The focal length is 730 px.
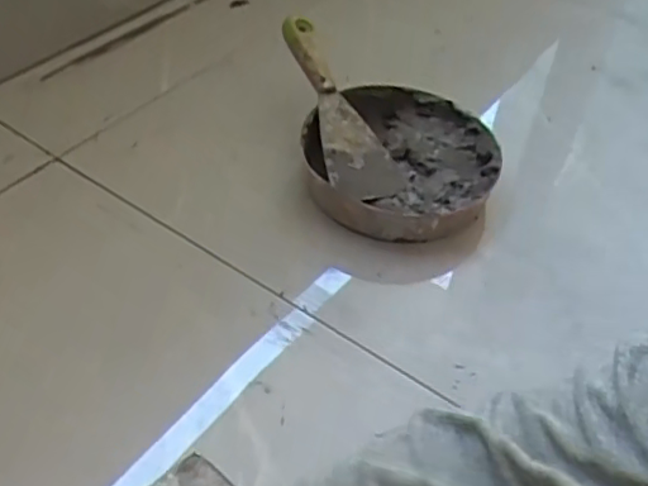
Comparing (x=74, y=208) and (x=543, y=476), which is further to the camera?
(x=74, y=208)

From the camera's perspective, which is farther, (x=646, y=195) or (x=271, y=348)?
(x=646, y=195)

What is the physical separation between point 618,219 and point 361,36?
22.47 inches

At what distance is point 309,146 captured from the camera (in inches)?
24.03

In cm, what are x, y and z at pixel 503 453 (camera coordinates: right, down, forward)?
(5.7, 6.7, 23.1)

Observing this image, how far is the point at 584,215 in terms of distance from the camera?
1.991 ft

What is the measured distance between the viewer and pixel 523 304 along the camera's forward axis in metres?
0.553

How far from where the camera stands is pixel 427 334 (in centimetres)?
52.6

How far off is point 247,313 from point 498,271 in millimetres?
200

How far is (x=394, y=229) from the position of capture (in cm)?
57.3

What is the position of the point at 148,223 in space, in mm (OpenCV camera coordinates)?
(-143, -16, 597)

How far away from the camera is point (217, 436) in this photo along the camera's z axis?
468mm

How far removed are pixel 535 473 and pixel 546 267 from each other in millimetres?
373

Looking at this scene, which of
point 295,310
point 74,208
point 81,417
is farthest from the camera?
point 74,208

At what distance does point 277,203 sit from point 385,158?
0.336 ft

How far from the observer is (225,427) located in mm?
473

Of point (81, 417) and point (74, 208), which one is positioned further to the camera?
point (74, 208)

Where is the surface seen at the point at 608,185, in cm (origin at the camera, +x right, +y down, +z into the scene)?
(24.9, -5.0, 62.8)

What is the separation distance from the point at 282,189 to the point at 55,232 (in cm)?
18.5

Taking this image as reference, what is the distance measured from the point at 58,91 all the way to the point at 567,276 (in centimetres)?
50.3

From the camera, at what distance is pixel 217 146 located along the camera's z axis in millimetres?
660

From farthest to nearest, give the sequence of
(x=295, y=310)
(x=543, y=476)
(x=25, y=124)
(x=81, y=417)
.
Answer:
(x=25, y=124)
(x=295, y=310)
(x=81, y=417)
(x=543, y=476)

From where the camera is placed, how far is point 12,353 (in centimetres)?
50.0
